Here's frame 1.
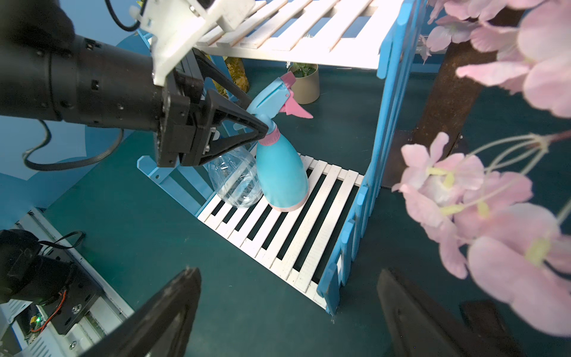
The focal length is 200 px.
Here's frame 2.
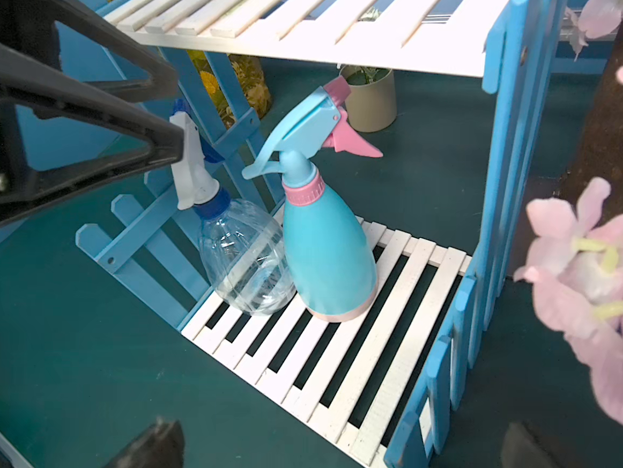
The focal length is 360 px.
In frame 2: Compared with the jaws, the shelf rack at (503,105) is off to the right.
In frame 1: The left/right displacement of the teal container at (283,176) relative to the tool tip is 4 millimetres left.
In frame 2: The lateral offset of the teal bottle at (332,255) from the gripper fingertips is 4 millimetres left.
